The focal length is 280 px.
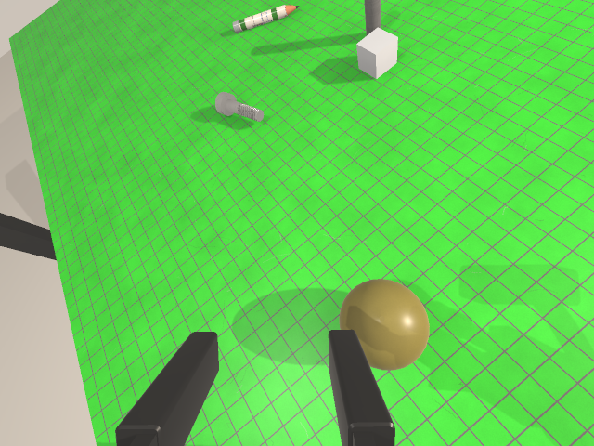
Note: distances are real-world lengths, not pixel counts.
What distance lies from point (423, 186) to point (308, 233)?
0.424 feet

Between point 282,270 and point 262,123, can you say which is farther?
point 262,123

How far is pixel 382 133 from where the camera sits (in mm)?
324

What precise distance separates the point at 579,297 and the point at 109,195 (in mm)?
551

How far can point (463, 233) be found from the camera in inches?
10.10

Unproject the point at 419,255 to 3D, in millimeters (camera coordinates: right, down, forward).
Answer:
(115, 30, 260)

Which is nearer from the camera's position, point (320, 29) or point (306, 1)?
point (320, 29)

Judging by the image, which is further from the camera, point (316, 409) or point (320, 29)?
point (320, 29)

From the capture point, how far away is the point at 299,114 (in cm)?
37.3

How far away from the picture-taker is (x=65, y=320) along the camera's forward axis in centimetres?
142.2

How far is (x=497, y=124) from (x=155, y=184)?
0.431m

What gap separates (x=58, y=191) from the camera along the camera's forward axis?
1.499 ft

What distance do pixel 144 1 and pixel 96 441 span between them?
0.852 meters

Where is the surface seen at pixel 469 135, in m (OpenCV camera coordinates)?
(0.183, -0.093, 0.293)

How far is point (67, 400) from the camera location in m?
1.240

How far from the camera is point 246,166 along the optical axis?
363 mm

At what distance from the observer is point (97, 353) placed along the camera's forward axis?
1.037 ft

